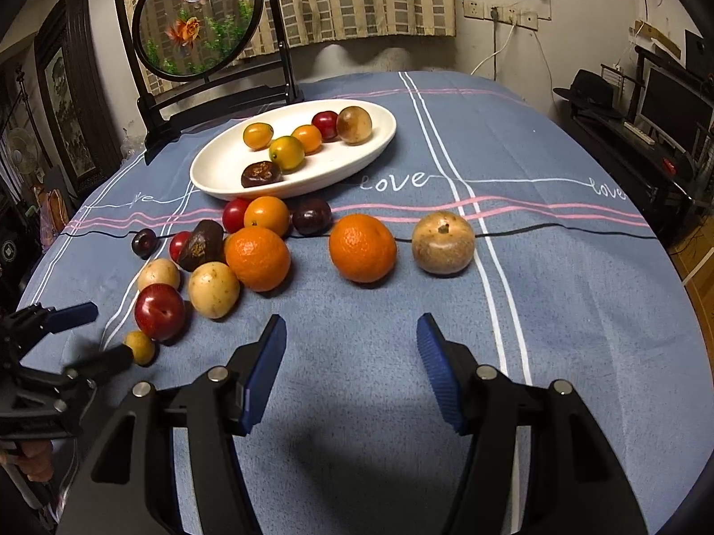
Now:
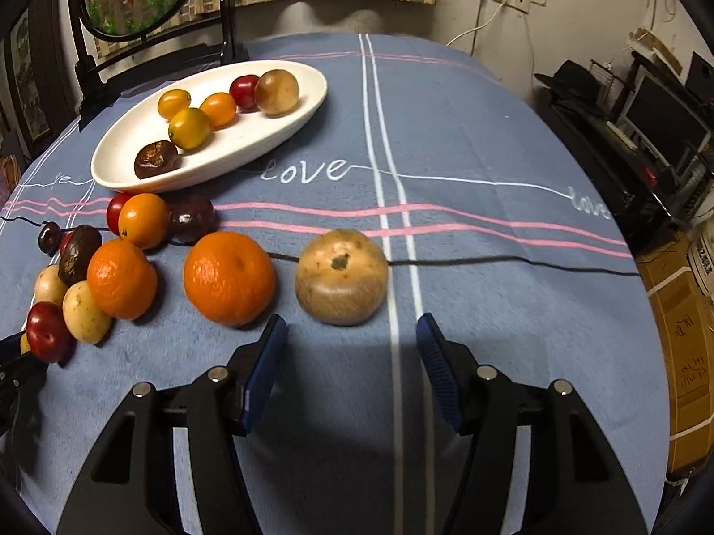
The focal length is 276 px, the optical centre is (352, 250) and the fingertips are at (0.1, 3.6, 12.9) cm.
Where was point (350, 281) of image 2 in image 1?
[455, 238]
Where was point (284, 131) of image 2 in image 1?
[373, 153]
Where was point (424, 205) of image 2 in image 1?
[487, 197]
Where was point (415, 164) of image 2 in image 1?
[474, 173]
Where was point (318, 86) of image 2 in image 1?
[387, 119]
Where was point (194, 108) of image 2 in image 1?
[291, 136]
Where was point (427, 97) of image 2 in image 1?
[471, 123]
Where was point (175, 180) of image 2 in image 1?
[286, 189]
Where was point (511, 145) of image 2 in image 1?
[541, 153]
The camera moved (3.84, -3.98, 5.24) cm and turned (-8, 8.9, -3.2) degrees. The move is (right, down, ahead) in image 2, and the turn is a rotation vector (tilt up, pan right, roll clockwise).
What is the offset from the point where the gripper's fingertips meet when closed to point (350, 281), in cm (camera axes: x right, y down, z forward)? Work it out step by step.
Same point in image 1: (455, 238)
Lens distortion: small
Without the rotation = (455, 238) rotated by (8, -8.9, 3.2) degrees = (411, 205)
Disparity in y = 205 - 281 = -76 px
Pixels from centre = 205 - 250 = -45 px
Depth = (focal length * move down - pixels from centre * move ahead) / disparity = (276 * (-3.98) - (-45) * 5.24) / (-76) = (-1098.48 - (-235.8)) / (-76) = -862.68 / (-76) = 11.4 cm
Right of the camera = (x - centre x) * depth / focal length = (350 - 352) * 11.4 / 276 = -0.1 cm
Down from the camera = (y - centre y) * depth / focal length = (281 - 250) * 11.4 / 276 = 1.3 cm
Offset = (right, down, depth) - fingertips = (-0.1, 1.3, 11.4) - (0.1, 3.6, 12.9) = (-0.2, -2.3, -1.5) cm
Between the fingers? no
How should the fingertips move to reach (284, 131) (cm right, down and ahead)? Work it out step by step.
Same point in image 1: (373, 153)
Lens distortion: too large to triangulate
Depth by eye: about 18.1 cm
Right of the camera: about -4.9 cm
Down from the camera: about -8.5 cm
Offset = (right, down, depth) - fingertips = (-4.9, -8.5, 18.1) - (0.1, 3.6, 12.9) = (-5.0, -12.1, 5.2) cm
Between the fingers? no
